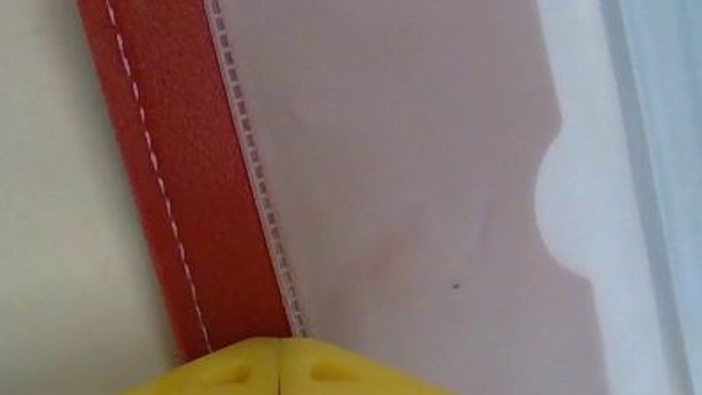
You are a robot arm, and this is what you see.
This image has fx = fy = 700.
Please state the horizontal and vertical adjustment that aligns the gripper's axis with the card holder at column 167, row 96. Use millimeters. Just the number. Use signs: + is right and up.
[-14, 37]

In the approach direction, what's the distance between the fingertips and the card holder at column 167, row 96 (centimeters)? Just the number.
0.8

